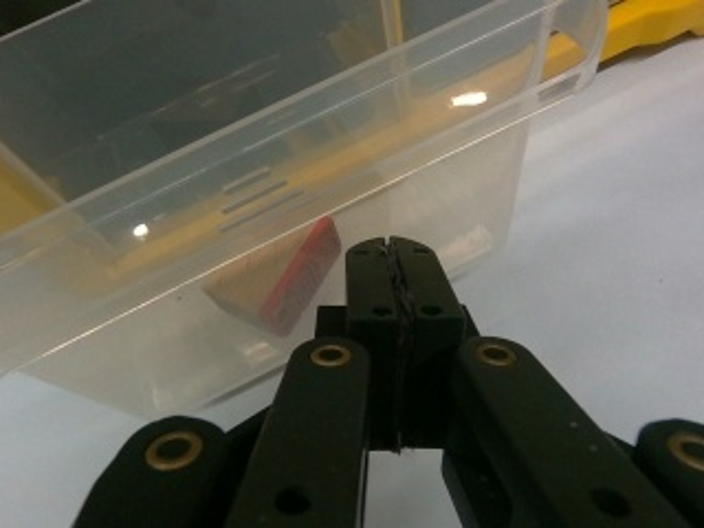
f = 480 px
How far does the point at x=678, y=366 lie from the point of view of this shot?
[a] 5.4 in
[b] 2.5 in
a
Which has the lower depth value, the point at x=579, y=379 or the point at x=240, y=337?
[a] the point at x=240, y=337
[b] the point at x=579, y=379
a
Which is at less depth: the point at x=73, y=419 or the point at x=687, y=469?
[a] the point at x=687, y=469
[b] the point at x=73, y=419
a
